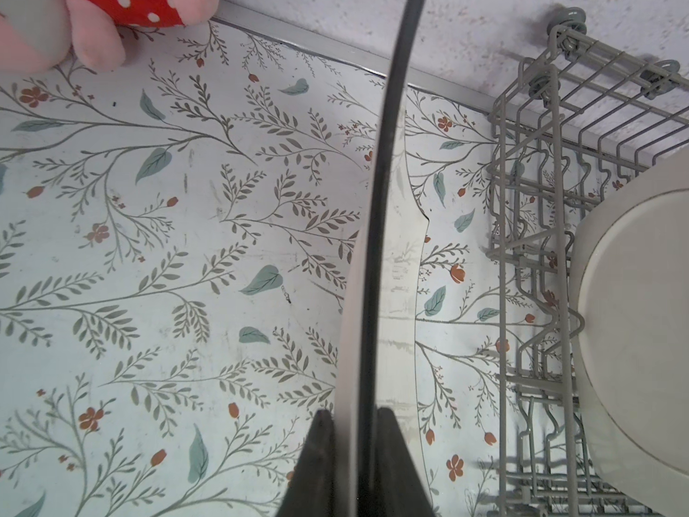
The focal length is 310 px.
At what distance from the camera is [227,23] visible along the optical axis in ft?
0.935

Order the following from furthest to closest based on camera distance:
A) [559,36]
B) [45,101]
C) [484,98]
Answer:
1. [484,98]
2. [559,36]
3. [45,101]

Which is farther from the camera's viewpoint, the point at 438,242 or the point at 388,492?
the point at 438,242

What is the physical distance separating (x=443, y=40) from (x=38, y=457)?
0.448 metres

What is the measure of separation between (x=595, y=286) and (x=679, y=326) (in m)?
0.068

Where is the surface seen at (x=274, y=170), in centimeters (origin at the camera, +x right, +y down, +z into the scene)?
(-5.9, -7.0, 26.5)

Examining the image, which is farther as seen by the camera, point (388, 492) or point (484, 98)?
point (484, 98)

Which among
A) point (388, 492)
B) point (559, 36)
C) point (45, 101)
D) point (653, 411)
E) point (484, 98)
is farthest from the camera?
point (484, 98)

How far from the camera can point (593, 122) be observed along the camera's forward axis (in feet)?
1.134

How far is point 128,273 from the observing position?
22.8 centimetres

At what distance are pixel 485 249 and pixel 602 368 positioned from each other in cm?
12.6

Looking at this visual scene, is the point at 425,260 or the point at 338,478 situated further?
the point at 425,260

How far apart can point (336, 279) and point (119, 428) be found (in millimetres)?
169

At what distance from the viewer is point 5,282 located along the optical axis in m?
0.211

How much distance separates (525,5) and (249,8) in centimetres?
26.2

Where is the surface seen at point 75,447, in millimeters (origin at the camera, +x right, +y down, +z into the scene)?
(-167, 110, 205)

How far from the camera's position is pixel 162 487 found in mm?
211

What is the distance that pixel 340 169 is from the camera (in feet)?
0.916

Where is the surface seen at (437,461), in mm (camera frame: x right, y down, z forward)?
(75, 152, 253)

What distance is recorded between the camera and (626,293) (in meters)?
0.228

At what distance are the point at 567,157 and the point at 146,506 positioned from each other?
473mm

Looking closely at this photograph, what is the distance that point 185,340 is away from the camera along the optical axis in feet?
0.750

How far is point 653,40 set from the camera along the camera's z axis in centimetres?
28.6
